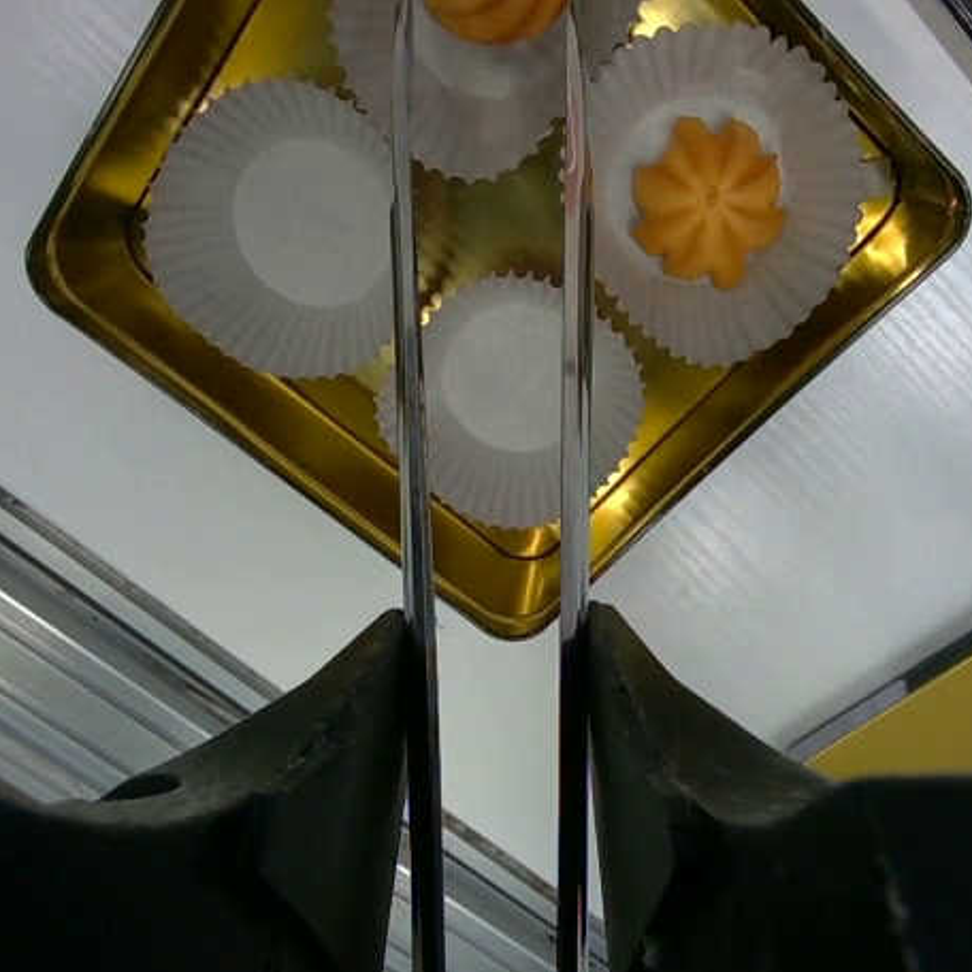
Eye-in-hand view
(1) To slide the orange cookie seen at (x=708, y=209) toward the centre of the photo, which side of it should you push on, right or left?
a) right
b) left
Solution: a) right
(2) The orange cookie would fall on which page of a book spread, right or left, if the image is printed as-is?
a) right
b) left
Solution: a) right
